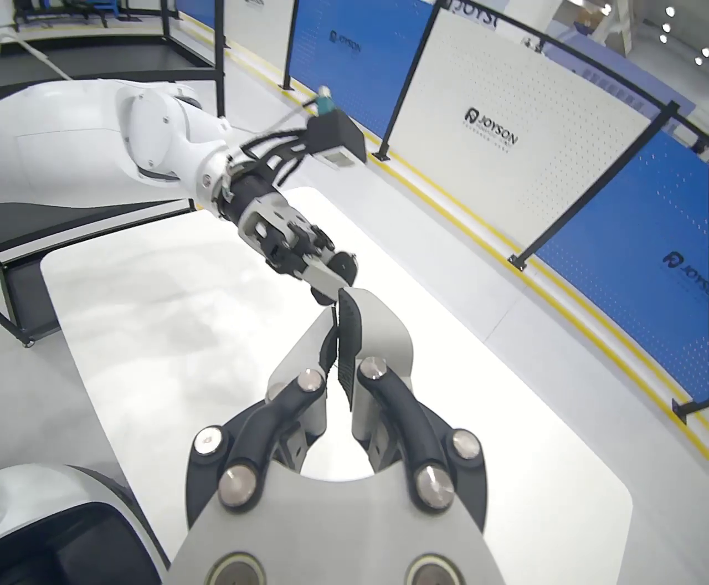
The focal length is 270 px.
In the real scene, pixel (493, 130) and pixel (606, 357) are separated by 160.6cm, point to point.
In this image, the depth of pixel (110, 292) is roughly 38.6cm.
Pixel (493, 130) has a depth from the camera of 126.8cm.
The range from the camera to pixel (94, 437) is 69.5cm.
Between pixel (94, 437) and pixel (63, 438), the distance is 7.7cm.
